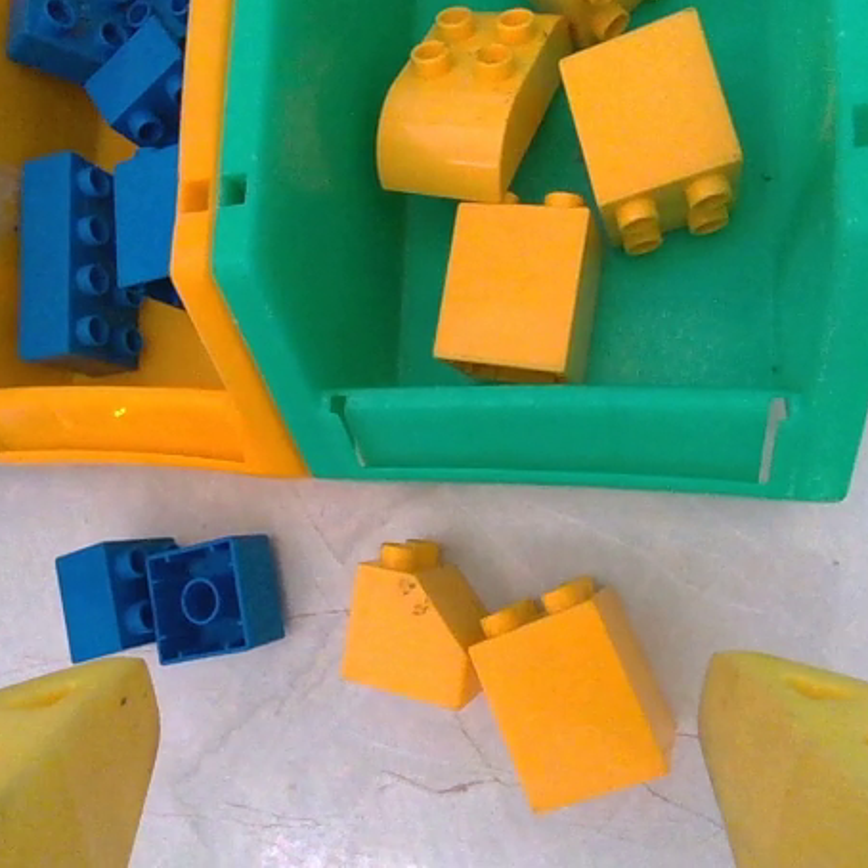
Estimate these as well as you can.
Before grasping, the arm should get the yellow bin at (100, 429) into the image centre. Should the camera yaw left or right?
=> left
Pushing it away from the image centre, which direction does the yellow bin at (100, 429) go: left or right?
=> left
